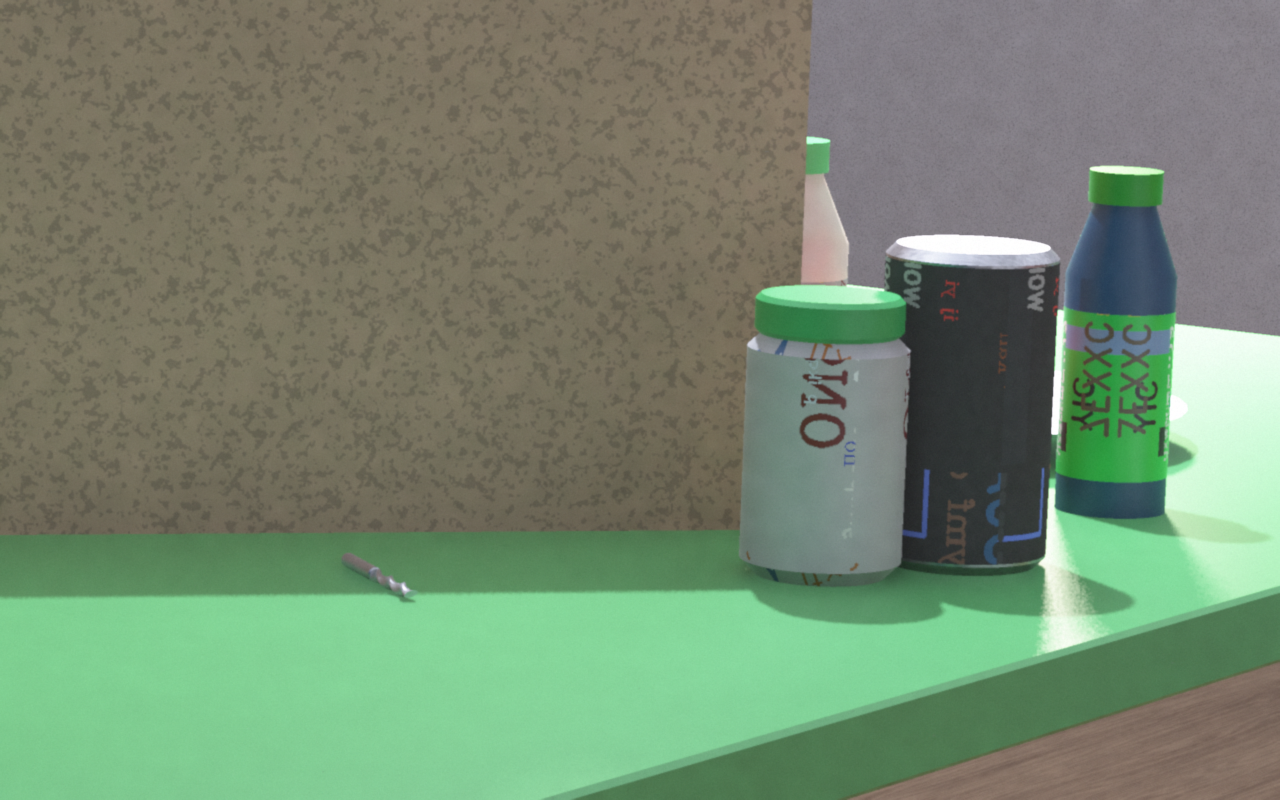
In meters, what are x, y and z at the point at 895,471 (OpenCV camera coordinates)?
(0.094, 0.026, 1.703)

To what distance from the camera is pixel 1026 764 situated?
194.26 inches

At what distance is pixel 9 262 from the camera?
1.730 meters

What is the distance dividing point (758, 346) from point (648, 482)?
120mm

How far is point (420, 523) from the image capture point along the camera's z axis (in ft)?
5.846

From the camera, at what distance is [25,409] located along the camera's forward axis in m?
1.740

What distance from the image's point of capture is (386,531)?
5.838 feet

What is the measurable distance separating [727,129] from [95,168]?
24.5 cm

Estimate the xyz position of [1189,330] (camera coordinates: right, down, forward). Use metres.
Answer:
(0.293, -0.037, 2.454)

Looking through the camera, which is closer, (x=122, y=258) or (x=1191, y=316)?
(x=122, y=258)

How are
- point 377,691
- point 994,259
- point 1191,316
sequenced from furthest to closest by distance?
point 1191,316, point 994,259, point 377,691

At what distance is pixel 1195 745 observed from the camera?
199.01 inches

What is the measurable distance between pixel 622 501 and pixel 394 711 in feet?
1.132

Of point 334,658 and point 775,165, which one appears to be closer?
point 334,658

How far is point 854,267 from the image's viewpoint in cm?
681.0

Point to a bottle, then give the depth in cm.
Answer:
(1117, 353), 185.7 cm

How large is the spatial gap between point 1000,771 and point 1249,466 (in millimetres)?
2911

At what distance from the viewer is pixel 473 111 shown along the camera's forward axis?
1762 mm
